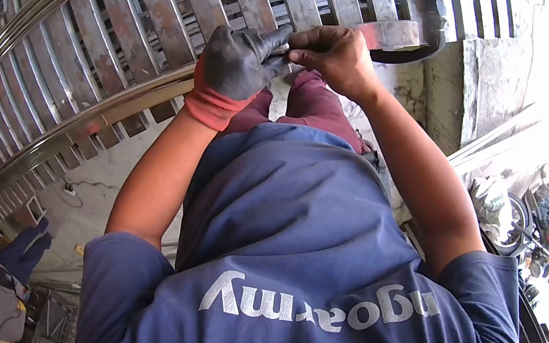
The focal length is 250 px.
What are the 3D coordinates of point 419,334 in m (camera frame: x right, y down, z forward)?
(0.126, 0.143, 0.155)

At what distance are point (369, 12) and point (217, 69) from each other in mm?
310

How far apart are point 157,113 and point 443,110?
1.46m

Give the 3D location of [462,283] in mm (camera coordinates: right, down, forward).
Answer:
(219, 130, 206)

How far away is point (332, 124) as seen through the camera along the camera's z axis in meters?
0.60

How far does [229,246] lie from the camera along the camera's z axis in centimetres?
28.1

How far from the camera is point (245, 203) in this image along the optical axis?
0.30 metres

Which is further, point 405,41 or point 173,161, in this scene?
point 405,41

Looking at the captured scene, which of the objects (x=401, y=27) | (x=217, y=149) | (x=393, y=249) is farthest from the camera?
(x=217, y=149)

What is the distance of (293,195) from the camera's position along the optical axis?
293 millimetres

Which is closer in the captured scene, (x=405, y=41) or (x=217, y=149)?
(x=405, y=41)

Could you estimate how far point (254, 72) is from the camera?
0.986ft

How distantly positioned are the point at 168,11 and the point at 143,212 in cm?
32.5

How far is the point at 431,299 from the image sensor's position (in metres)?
0.19

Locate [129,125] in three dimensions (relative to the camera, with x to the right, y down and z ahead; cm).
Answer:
(-29.6, -9.5, 44.0)

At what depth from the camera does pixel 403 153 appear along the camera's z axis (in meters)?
0.31

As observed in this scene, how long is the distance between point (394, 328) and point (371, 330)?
22mm

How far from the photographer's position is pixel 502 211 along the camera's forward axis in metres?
1.20

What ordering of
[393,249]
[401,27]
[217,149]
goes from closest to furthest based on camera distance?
[393,249] < [401,27] < [217,149]

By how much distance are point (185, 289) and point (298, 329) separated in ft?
0.36

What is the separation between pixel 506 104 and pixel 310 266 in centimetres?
192.6

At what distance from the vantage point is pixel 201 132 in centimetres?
32.7

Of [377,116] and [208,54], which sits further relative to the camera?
[377,116]
